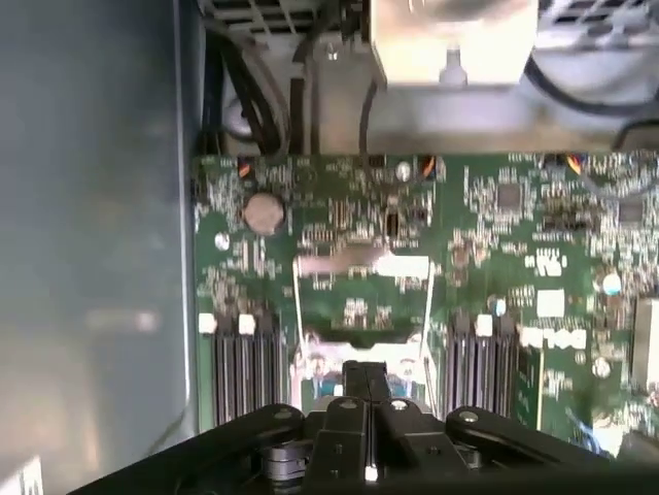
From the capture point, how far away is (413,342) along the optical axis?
20.9 cm

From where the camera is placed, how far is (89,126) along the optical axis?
0.133 metres

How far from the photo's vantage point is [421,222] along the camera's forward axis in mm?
204

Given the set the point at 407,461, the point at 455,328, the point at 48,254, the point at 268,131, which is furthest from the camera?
the point at 268,131

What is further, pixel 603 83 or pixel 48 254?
pixel 603 83

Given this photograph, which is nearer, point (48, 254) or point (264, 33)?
point (48, 254)

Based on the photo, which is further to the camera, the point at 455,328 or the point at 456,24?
the point at 455,328

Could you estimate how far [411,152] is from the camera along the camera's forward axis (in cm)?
21.6

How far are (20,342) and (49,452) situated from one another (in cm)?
3.8

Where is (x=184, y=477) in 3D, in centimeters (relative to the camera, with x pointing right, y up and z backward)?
(-2.9, -4.5, -8.1)

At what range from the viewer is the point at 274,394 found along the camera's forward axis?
21.7 centimetres

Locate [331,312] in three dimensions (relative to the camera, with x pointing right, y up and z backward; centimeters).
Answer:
(0.0, -3.2, -21.3)

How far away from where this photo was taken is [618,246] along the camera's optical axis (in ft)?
0.651

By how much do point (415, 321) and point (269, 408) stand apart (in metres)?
0.114

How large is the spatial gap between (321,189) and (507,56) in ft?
0.357

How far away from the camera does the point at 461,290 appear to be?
20.6cm

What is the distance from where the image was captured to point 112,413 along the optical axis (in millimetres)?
153

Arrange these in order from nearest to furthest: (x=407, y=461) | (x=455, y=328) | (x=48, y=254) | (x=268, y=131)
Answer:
(x=407, y=461) < (x=48, y=254) < (x=455, y=328) < (x=268, y=131)

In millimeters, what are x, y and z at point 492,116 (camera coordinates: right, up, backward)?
(85, 71, -212)

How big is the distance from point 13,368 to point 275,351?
0.400ft

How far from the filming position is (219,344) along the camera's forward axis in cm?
21.4

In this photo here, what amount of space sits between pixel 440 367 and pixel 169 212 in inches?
6.16

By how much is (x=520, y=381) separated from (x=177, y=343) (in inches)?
6.69
